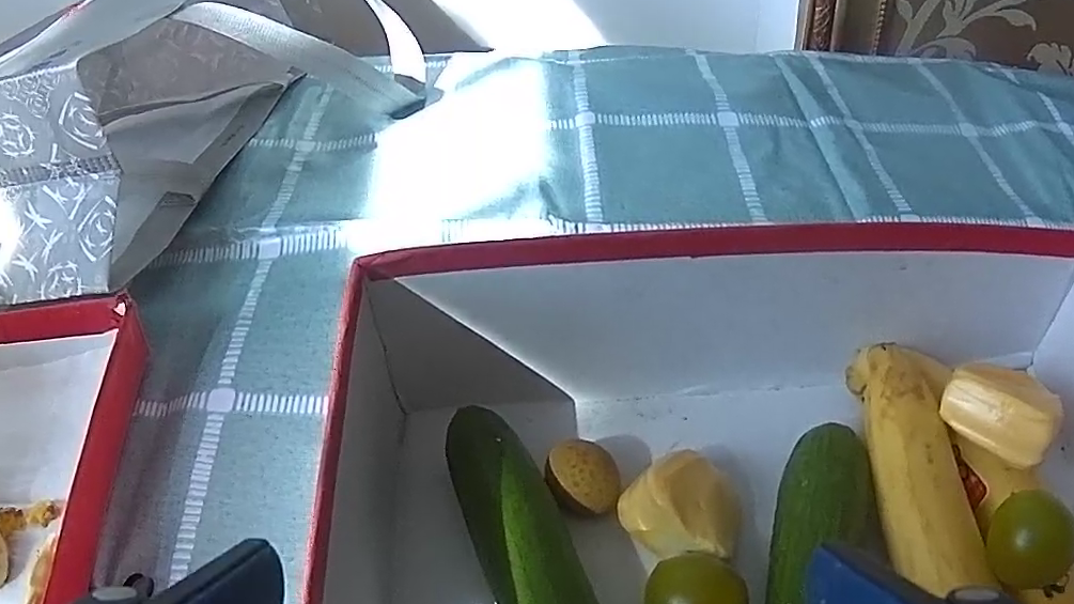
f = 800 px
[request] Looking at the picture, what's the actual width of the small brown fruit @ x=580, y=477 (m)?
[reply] About 0.028 metres across.
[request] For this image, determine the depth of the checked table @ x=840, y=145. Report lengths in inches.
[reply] The camera is 18.3 inches from the checked table @ x=840, y=145.
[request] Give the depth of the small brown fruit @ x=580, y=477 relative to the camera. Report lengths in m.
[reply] Roughly 0.293 metres.
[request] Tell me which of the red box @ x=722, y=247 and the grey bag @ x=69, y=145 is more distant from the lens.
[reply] Farther: the grey bag
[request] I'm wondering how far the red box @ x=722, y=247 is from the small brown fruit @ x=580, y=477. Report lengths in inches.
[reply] Around 3.9 inches, point to point.
